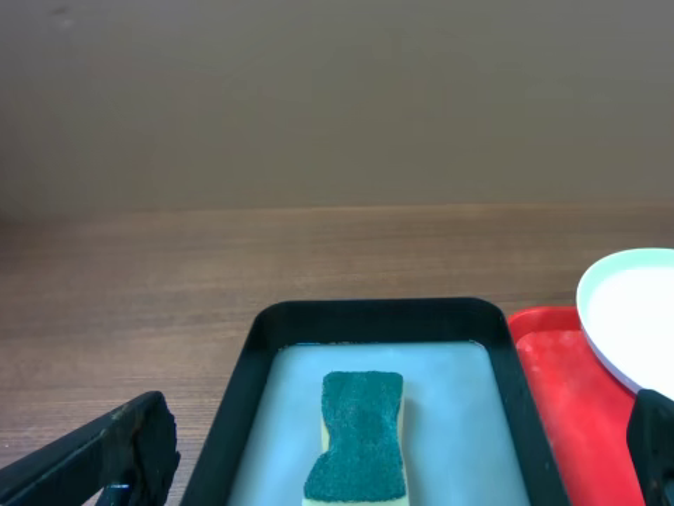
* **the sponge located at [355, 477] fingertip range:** 163mm.
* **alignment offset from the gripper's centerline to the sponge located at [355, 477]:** Left 23mm, down 135mm.
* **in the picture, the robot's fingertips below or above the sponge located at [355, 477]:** Above.
